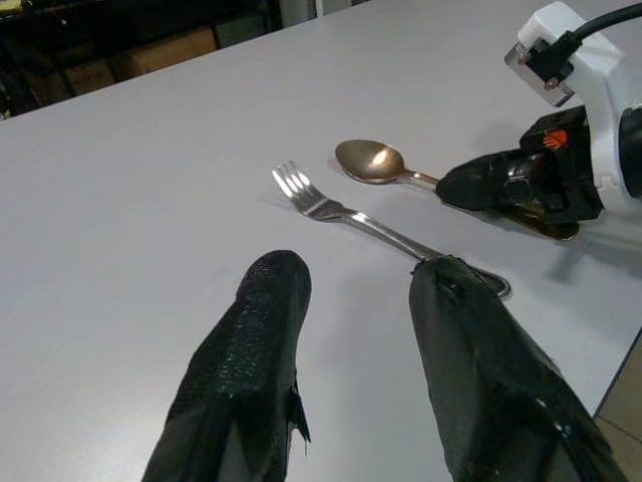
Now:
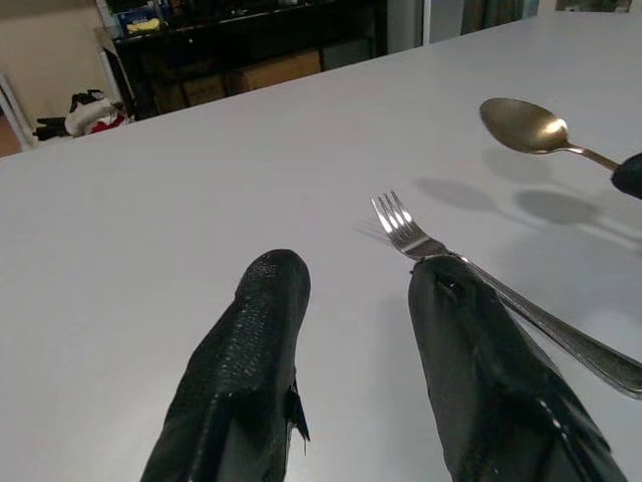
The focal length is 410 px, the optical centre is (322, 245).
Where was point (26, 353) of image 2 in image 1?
out of view
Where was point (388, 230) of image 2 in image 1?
[290, 196]
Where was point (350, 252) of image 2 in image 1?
[259, 222]
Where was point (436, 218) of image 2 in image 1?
[335, 181]
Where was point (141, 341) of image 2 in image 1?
[61, 334]
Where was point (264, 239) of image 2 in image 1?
[174, 221]
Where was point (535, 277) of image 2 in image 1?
[420, 222]
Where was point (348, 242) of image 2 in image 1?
[256, 213]
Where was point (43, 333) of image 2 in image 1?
out of view
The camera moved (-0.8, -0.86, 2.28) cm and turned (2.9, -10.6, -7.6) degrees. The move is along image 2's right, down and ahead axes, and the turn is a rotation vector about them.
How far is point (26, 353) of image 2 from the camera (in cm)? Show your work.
Same point in image 1: out of view, so can't triangulate
Estimated depth ≈ 23.7 cm
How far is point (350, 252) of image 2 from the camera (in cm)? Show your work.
Same point in image 1: (259, 222)
Lens distortion: small
With the camera's turn undone = (259, 222) rotated by (-2.9, 10.6, 7.6) degrees = (337, 240)
Parallax in x = 337 - 350 = -13 px
Pixels from centre = 337 - 322 = 15 px
Depth = (focal length × move right - pixels from centre × move ahead) / parallax = (410 × (-0.8) - 15 × 2.28) / (-13) = (-328 - 34.2) / (-13) = -362.2 / (-13) = 27.9 cm
